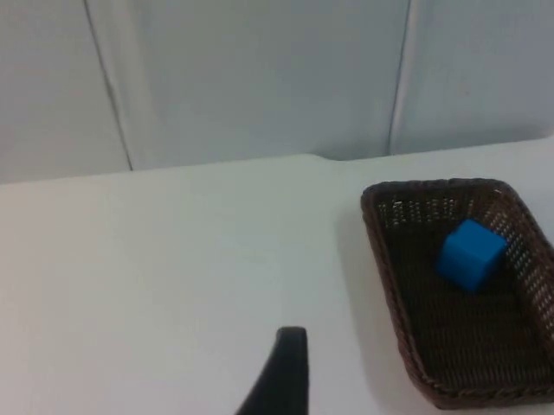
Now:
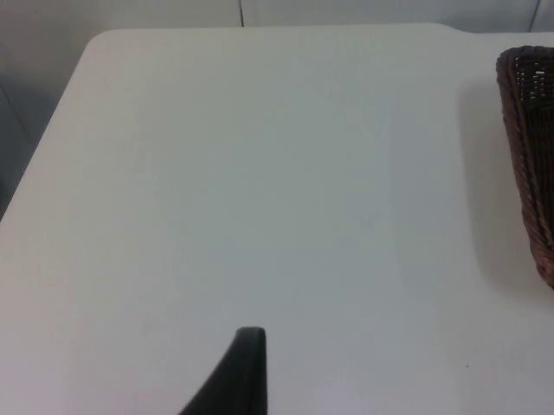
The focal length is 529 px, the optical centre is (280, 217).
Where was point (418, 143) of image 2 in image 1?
[305, 275]
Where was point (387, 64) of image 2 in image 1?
[270, 198]
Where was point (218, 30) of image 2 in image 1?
[107, 176]
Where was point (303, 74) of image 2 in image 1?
[194, 215]
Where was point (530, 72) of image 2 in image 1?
[390, 203]
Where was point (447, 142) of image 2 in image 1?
[330, 271]
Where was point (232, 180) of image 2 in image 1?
[134, 337]
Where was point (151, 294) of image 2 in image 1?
out of view
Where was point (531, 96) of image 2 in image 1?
[395, 222]
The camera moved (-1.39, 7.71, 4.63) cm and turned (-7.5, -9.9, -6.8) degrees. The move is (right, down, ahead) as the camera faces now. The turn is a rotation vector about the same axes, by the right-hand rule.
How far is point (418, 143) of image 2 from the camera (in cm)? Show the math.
Match in image 1: (305, 275)
Lens distortion: small
Corrected for the turn = (305, 275) rotated by (7.5, 9.9, 6.8) degrees = (395, 214)
Shift in y = 214 − 143 = 71 px
Pixels from centre = 214 − 217 = -3 px
Depth = (focal length × move down − pixels from centre × move ahead) ÷ shift = (529 × 7.71 − (-3) × 4.63) ÷ 71 = (4078.59 − (-13.89)) ÷ 71 = 4092.48 ÷ 71 = 57.6 cm
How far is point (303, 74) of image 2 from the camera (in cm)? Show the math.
Match in image 1: (194, 215)
Lens distortion: small
Corrected for the turn = (194, 215) rotated by (7.5, 9.9, 6.8) degrees = (291, 141)
Shift in y = 141 − 74 = 67 px
Pixels from centre = 141 − 217 = -76 px
Depth = (focal length × move down − pixels from centre × move ahead) ÷ shift = (529 × 7.71 − (-76) × 4.63) ÷ 67 = (4078.59 − (-351.88)) ÷ 67 = 4430.47 ÷ 67 = 66.1 cm
